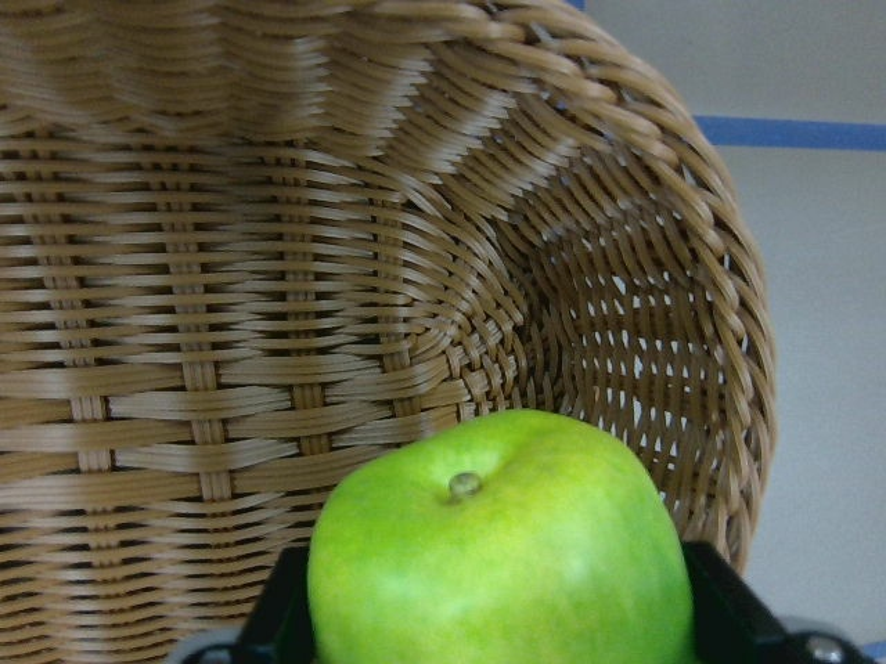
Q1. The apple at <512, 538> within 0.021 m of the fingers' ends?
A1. no

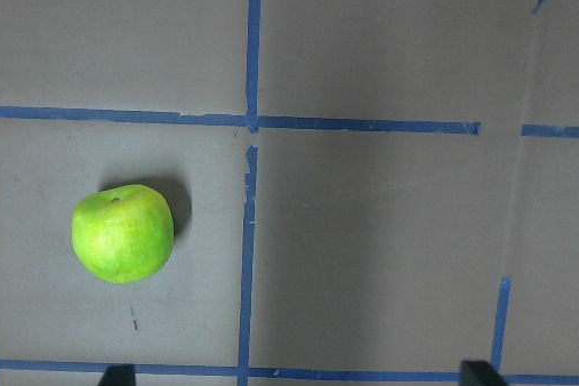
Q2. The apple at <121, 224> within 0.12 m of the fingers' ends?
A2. no

